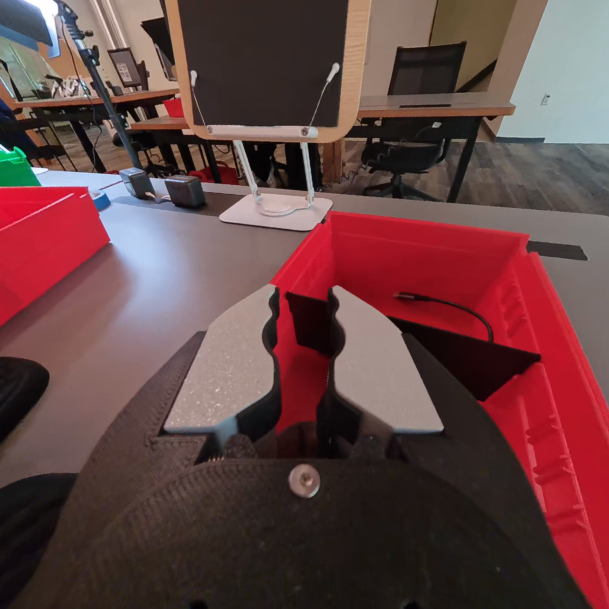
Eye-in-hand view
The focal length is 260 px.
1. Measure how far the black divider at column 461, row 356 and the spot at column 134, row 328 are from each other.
14.6 inches
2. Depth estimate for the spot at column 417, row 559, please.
1.6 inches
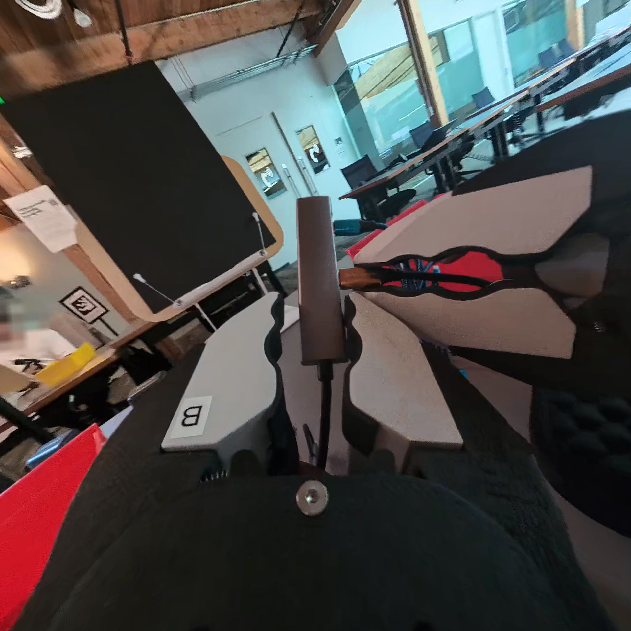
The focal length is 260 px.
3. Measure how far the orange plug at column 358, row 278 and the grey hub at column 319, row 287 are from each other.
0.8 inches
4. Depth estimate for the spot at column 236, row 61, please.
162.3 inches
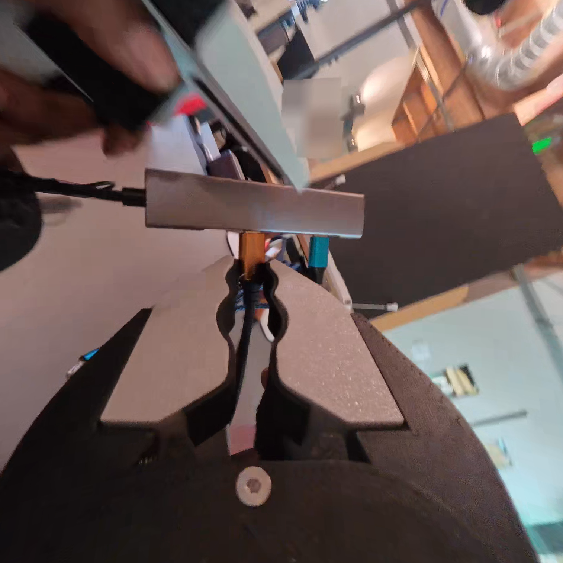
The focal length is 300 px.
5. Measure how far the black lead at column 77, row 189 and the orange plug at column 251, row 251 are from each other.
4.2 inches
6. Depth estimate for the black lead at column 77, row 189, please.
6.0 inches
